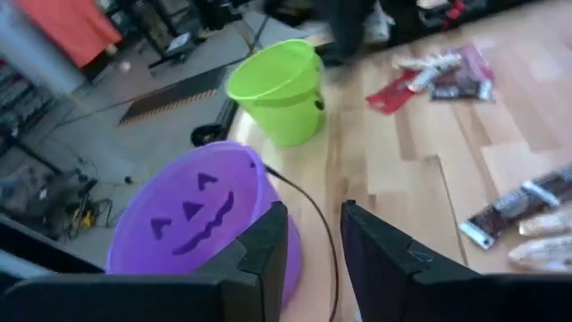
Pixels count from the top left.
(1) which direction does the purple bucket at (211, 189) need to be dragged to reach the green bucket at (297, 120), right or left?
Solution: right
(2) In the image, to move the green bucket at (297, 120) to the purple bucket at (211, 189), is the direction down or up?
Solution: down
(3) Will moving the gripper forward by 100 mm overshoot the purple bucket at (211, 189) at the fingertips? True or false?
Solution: false
